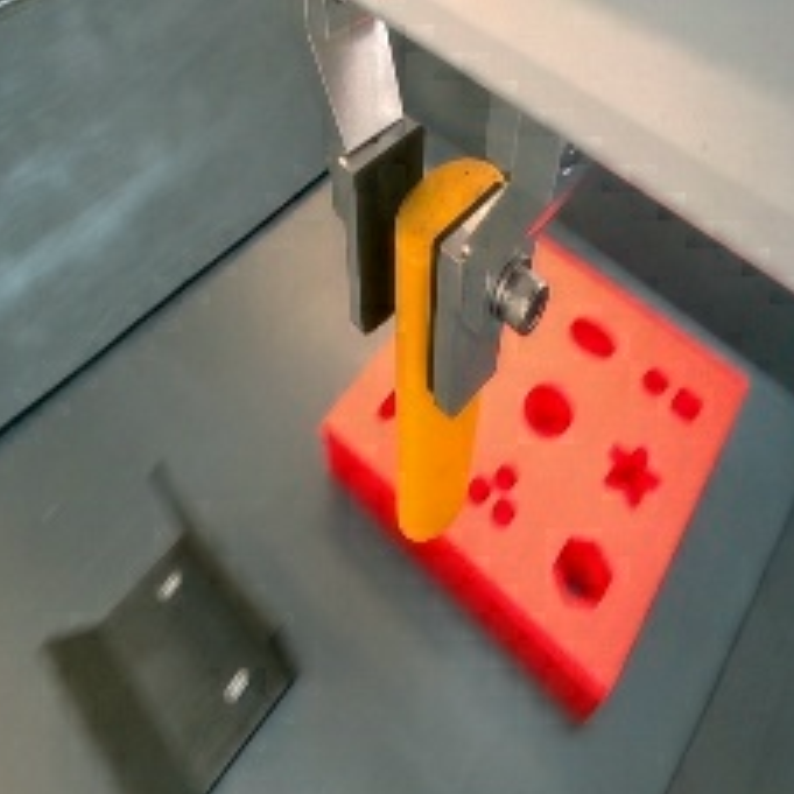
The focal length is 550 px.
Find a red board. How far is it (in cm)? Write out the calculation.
Location: (603, 431)
Edge pixels: (438, 578), (683, 334)
Span in pixels = √((683 − 438)² + (578 − 334)²) = 346 px
Physical span ≈ 24.3 cm
Depth = focal length × physical span ÷ span in pixels = 550 × 24.3 ÷ 346 = 38.6 cm
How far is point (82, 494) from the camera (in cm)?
42.3
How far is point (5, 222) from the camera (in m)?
0.441
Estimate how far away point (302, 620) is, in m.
0.383
